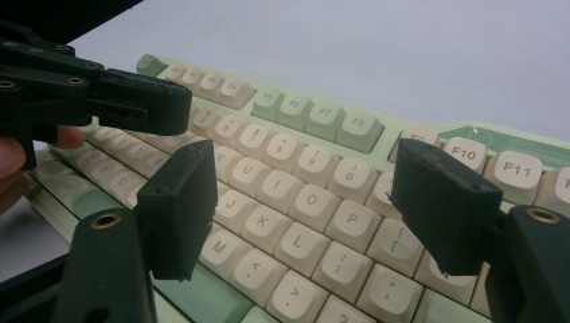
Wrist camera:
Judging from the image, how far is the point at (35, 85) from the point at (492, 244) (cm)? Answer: 16.1 centimeters
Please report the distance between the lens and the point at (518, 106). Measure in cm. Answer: 17.7 centimeters
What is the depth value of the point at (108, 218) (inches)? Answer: 2.4 inches
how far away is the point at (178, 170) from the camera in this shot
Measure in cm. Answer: 6.8 centimeters
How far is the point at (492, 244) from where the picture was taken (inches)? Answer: 2.5 inches
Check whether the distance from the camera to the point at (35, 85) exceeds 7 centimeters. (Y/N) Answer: Y
